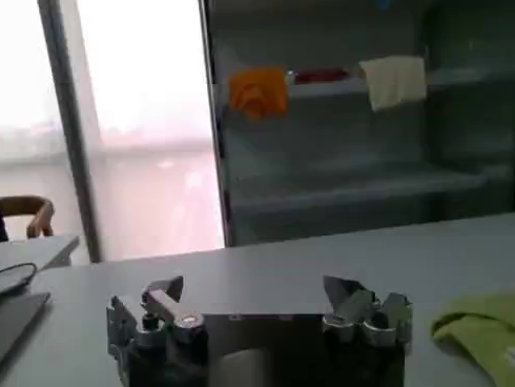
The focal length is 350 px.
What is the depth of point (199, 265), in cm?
56.7
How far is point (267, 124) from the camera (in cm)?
147.4
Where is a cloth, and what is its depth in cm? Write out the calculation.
Pixel: (394, 73)
Edges: (368, 86), (424, 72)
Size in the image = sqrt((424 - 368)^2 + (86 - 72)^2) = 58 px
Physical size: about 19.2 cm
Depth = focal length * physical size / size in the image = 350 * 19.2 / 58 = 115.9 cm
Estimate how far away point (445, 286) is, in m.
0.427
